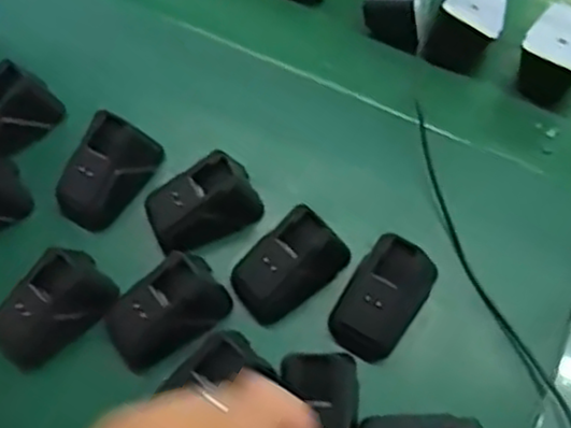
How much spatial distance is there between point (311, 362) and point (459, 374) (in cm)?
9.4

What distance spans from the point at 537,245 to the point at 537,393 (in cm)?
8.8

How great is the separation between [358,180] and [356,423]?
0.545 ft

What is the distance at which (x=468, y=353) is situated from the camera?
44.0 cm

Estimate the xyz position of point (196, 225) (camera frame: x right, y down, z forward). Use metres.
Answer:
(-0.055, 0.007, 0.462)

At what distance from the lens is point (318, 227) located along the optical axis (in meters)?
0.43

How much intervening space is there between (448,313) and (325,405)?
0.10 meters

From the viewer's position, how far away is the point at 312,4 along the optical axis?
56.4 centimetres

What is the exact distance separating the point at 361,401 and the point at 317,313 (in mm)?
58

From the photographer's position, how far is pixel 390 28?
0.52 meters

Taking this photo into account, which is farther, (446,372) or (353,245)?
(353,245)

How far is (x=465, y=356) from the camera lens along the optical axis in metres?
0.44

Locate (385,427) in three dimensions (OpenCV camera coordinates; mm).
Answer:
(54, 115, 403)

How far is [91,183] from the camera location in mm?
471

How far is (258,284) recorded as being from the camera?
0.44 m

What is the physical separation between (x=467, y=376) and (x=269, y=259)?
13.5 cm

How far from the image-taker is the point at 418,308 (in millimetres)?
452

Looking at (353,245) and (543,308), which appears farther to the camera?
(353,245)

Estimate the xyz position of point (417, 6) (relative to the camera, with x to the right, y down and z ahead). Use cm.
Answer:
(9.0, -14.1, 50.9)

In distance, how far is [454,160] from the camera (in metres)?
0.47
